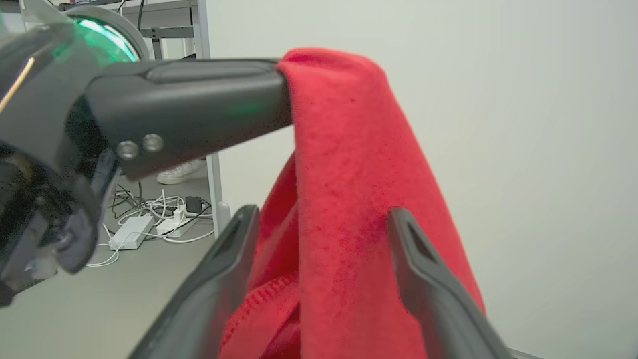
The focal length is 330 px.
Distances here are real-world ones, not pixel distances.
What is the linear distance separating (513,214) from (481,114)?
0.615ft

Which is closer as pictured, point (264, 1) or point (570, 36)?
point (570, 36)

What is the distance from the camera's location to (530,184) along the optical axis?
54.0cm

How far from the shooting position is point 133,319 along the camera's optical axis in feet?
2.67

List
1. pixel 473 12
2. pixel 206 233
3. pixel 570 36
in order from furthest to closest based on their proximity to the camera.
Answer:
pixel 206 233 → pixel 473 12 → pixel 570 36

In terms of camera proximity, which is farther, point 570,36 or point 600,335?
point 600,335

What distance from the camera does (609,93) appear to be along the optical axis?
0.46m

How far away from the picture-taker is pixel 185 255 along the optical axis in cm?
109.7

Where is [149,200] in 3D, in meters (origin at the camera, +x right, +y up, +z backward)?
(-0.770, -0.095, -1.485)

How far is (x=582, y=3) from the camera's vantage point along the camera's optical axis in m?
0.45

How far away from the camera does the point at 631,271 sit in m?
0.50

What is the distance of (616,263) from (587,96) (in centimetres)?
28.1

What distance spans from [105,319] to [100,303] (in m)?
0.07

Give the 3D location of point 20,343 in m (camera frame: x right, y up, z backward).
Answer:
(-0.710, -0.389, -0.734)

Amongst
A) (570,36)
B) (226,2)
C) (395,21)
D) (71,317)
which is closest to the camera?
(570,36)

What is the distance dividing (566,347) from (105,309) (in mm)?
1078

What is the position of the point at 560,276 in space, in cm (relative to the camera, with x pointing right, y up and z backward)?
(43.1, -17.2, -55.4)

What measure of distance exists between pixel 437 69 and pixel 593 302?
495 mm

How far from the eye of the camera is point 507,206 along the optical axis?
1.861 feet

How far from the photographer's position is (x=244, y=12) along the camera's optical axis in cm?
70.9

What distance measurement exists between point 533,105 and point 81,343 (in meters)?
1.05

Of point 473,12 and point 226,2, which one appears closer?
point 473,12

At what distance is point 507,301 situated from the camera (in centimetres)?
61.2
